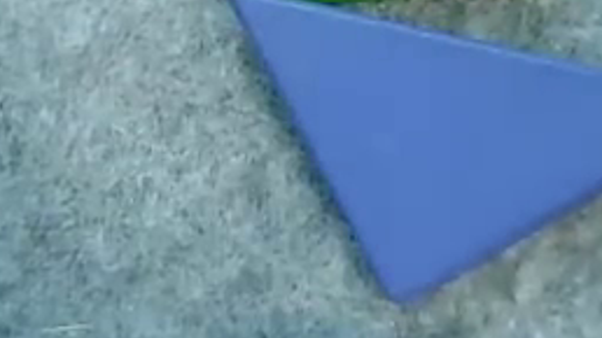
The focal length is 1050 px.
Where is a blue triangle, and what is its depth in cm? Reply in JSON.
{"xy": [449, 141], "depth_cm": 12.7}
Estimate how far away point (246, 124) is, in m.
0.141
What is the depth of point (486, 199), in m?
0.126
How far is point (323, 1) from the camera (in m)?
0.135
